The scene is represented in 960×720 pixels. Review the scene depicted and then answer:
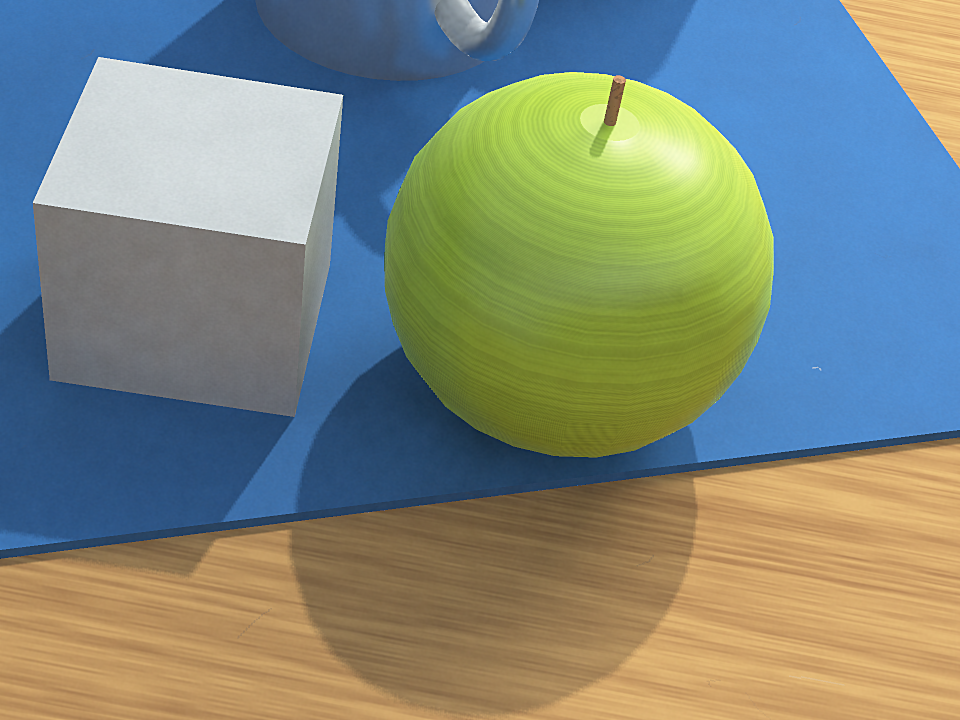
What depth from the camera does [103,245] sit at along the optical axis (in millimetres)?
319

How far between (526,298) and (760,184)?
14.9cm

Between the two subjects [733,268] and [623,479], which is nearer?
[733,268]

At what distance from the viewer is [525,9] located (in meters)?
0.392

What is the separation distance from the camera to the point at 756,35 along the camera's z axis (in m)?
0.480

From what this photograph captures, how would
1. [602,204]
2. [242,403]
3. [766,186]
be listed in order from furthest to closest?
1. [766,186]
2. [242,403]
3. [602,204]

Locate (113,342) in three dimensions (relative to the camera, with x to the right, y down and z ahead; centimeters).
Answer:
(-7.8, -0.4, 33.8)

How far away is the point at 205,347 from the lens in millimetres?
337

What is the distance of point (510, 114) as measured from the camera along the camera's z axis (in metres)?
0.316

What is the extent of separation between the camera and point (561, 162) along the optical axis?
11.99 inches

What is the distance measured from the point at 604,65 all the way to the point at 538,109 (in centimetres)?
15.0

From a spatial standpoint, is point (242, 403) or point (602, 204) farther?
point (242, 403)

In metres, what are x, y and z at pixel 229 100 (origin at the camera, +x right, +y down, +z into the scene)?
(-0.054, -0.056, 0.343)

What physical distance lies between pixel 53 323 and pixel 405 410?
0.078m

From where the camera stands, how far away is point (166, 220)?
1.030ft

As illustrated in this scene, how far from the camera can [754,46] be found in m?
0.476

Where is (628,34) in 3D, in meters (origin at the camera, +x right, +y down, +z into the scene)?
(0.044, -0.096, 0.472)

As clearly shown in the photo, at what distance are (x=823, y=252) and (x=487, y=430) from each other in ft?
0.417

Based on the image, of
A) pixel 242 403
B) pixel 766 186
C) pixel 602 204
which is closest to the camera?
pixel 602 204

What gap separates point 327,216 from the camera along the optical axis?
35.6 cm

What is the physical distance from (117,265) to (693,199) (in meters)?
0.116

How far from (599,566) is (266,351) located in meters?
0.083
